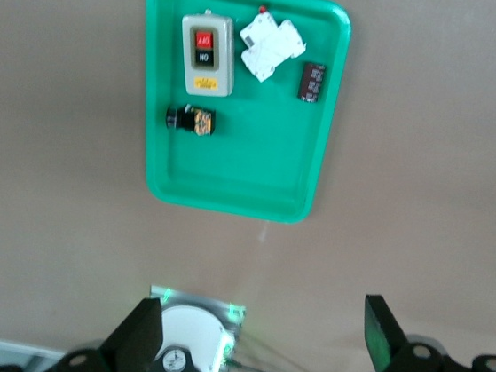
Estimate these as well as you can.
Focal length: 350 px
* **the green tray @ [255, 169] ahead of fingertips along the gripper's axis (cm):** 39.4
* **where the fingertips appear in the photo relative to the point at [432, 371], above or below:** above
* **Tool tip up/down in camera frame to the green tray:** up
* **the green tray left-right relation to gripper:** left
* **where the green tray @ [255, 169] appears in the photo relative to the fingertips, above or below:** above
